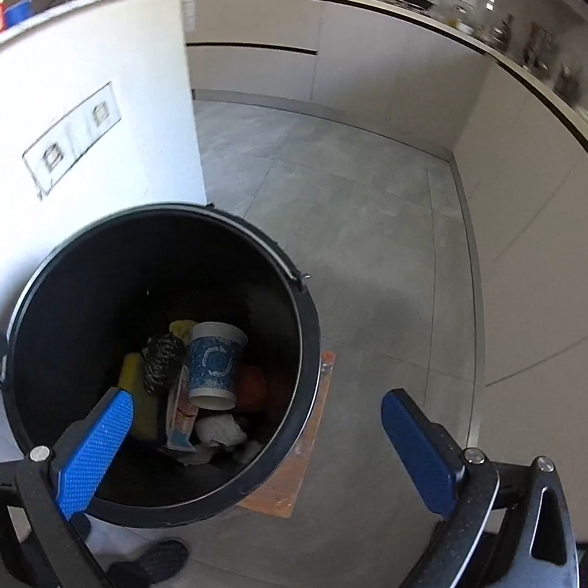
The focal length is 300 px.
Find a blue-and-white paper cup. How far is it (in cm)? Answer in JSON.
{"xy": [216, 345], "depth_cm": 33.4}
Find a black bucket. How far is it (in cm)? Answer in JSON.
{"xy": [149, 266], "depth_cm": 28.4}
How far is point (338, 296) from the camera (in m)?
0.952
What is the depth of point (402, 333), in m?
0.892
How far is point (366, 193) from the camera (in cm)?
117.6
